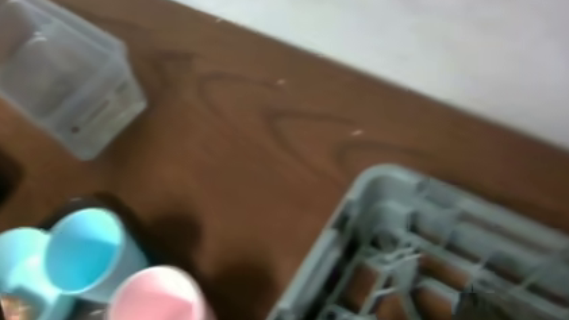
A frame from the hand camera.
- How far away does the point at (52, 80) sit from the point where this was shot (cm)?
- 59.8 centimeters
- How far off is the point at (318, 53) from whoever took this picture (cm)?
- 54.6 centimeters
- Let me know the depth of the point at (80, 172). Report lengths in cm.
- 50.8 centimeters
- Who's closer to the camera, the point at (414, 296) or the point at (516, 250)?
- the point at (516, 250)
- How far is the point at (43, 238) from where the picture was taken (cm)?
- 44.2 centimeters
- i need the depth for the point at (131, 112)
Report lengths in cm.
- 52.1 centimeters
